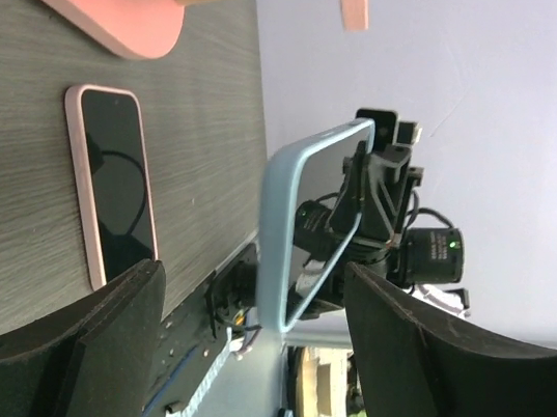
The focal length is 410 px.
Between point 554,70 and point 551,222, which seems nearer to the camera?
point 554,70

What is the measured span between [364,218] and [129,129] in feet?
0.631

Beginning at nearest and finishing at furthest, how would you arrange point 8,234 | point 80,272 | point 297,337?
point 8,234, point 80,272, point 297,337

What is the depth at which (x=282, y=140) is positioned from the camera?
0.800 meters

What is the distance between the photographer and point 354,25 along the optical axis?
0.268 metres

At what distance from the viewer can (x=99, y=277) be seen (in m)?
0.278

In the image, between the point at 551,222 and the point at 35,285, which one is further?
the point at 551,222

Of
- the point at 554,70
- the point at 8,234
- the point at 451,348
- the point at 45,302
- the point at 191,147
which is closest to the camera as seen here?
the point at 451,348

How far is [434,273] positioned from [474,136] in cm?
43.2

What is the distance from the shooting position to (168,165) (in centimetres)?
39.9

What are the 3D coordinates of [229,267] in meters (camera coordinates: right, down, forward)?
(-0.067, 0.080, 0.552)

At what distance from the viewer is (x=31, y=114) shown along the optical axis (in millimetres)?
234

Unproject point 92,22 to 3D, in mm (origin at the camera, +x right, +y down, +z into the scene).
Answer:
(-117, -117, 253)

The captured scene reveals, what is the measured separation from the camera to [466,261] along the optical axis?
78.3 cm

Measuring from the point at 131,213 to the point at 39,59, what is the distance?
123 mm

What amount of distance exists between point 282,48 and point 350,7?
1.815 ft

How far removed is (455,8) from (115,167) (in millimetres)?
655

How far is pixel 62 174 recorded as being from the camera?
0.847ft

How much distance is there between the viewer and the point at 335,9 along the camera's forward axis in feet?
2.421

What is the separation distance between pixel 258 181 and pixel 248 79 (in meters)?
0.172

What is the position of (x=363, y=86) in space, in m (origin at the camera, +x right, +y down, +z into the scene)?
(0.155, -0.222, 0.755)

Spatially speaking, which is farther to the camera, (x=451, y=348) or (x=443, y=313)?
(x=443, y=313)

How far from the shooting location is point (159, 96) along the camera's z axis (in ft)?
1.257
